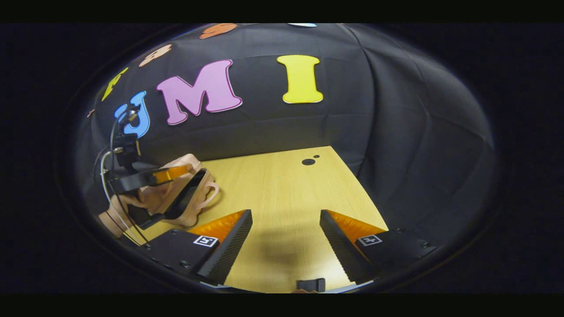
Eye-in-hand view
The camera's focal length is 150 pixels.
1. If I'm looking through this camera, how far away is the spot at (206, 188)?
45.7 cm
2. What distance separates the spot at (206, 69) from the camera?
38.5 cm
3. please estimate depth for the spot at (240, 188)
48.8 cm
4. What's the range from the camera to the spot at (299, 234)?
30.1 cm
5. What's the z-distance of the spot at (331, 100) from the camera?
54.1 cm
